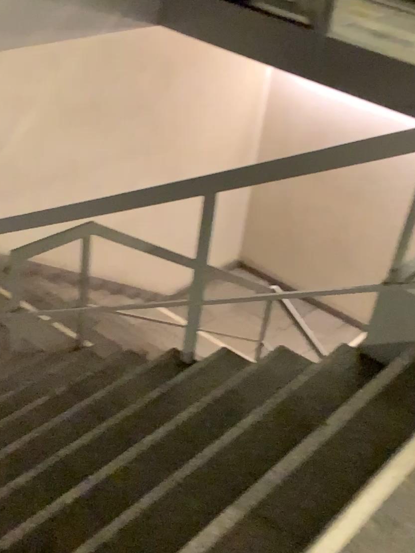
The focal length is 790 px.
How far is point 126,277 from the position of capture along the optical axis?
5015 mm

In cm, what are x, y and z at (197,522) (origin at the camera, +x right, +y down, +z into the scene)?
(-3, 70, 219)

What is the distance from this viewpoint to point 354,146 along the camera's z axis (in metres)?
2.89

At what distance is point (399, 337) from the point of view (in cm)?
286

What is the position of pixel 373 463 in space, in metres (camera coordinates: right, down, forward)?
(0.48, 0.54, 2.23)

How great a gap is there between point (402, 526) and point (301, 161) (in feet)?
4.91

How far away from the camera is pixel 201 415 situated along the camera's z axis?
2.92 meters

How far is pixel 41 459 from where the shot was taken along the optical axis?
2881 mm

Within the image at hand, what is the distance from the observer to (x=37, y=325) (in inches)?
189

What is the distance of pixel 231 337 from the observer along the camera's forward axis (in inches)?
150

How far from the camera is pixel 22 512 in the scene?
2.53 meters

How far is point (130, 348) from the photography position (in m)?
4.13

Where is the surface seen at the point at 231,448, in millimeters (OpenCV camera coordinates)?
(78, 564, 2547)
